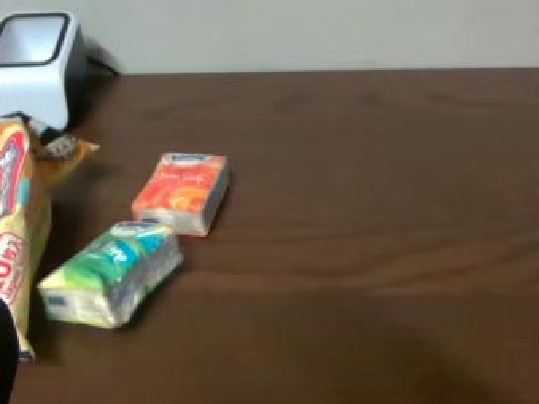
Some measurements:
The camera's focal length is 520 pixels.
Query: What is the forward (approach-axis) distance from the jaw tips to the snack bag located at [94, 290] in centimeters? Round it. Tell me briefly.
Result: Close to 15 centimeters.
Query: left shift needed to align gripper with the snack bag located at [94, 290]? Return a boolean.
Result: true
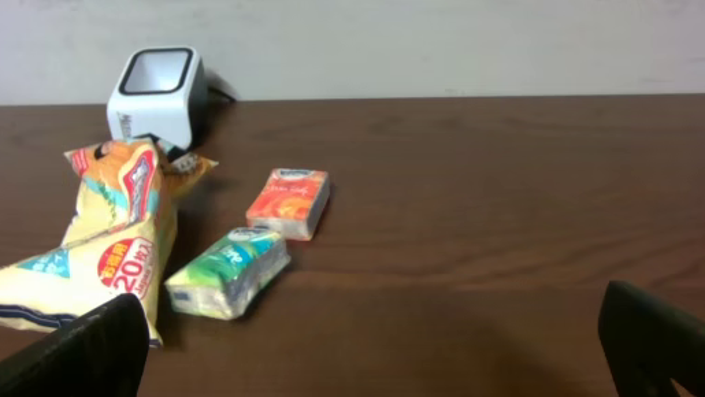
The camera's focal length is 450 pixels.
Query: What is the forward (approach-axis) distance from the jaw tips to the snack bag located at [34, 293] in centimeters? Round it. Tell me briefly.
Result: Close to 13 centimeters.
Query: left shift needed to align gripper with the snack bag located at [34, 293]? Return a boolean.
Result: true
